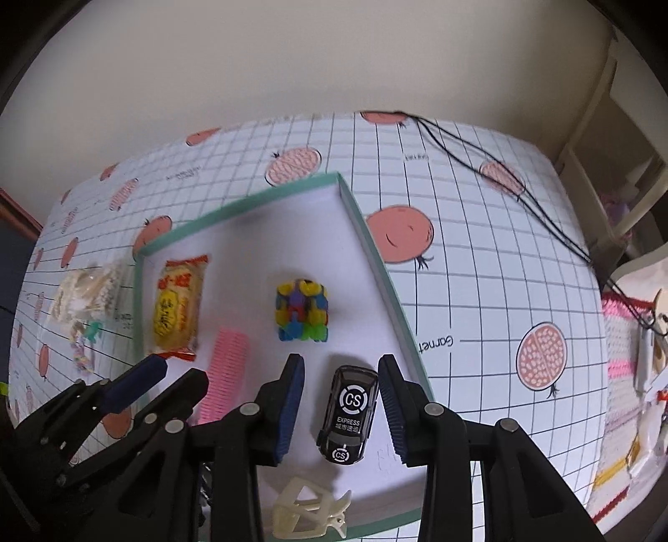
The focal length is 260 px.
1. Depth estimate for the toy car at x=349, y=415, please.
0.153 metres.
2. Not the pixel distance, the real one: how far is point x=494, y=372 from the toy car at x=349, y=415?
0.118 metres.
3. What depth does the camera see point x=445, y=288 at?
0.199 metres.
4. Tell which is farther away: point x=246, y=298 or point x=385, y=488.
Point x=246, y=298.
